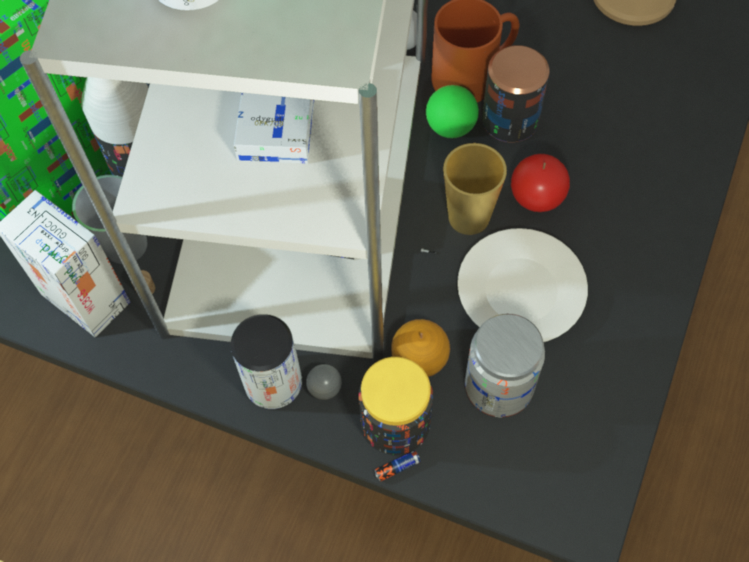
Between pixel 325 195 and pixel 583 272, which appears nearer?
pixel 325 195

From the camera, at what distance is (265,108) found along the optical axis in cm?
100.9

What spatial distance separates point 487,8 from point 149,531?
123.2 cm

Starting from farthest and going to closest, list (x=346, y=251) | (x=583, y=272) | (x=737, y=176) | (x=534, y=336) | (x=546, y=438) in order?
(x=737, y=176)
(x=583, y=272)
(x=546, y=438)
(x=534, y=336)
(x=346, y=251)

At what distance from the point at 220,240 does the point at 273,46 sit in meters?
0.27

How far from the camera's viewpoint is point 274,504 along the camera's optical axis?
2.02 m

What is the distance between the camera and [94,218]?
1.23m

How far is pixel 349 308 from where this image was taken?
3.967 feet

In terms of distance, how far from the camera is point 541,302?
122.3cm

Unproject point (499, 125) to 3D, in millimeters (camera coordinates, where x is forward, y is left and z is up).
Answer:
(1303, -159, 198)

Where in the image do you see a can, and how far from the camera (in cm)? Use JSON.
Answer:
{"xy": [267, 361], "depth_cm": 106.7}

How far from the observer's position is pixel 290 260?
1.24 metres

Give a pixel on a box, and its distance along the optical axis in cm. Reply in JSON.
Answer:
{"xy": [64, 262], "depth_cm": 107.7}

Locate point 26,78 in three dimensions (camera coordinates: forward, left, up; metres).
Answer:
(1.082, 0.367, 0.213)

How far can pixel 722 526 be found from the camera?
198.3cm

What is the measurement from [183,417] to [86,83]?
1111mm

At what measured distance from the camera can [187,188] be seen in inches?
39.41

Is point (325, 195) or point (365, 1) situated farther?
point (325, 195)

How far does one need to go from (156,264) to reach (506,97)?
18.68 inches
